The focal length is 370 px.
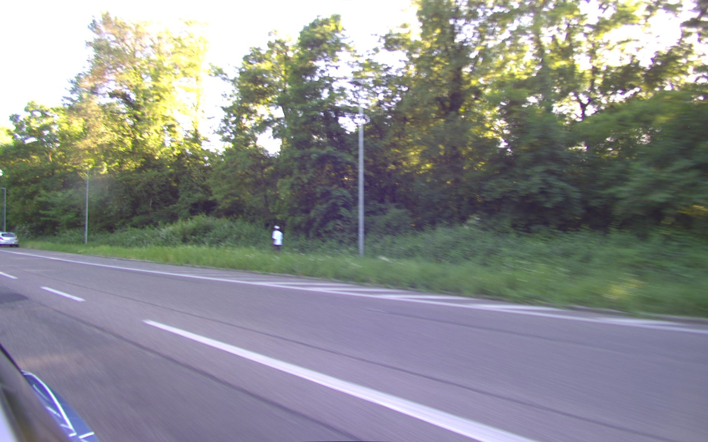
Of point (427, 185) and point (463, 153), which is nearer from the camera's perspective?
point (427, 185)

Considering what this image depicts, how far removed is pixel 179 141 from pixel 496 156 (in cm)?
2839

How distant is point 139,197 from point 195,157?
11216mm

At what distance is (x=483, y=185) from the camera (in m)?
17.7

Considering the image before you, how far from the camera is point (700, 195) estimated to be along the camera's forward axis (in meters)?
11.1

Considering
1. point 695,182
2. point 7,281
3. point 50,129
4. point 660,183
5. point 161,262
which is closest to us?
point 7,281

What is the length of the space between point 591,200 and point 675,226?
305 cm

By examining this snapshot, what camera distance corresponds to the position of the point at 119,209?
35.6 meters

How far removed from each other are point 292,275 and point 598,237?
451 inches

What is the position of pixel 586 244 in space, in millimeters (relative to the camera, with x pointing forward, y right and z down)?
(12448, 8046, 797)

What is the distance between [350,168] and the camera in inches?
904

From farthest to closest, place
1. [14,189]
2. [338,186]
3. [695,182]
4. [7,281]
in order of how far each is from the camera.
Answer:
[14,189] > [338,186] > [695,182] > [7,281]

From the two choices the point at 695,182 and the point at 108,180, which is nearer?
the point at 695,182

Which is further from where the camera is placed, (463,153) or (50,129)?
(50,129)

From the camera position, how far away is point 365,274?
37.2 feet

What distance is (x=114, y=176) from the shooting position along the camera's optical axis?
119 feet

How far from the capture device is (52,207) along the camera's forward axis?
47.9 m

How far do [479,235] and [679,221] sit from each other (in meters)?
6.37

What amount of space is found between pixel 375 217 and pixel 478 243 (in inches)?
304

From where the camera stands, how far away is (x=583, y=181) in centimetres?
1551

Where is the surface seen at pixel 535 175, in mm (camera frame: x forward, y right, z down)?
(14440, 7351, -1693)

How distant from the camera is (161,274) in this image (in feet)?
41.1

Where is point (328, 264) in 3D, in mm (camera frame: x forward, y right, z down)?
(12670, -711, 1486)
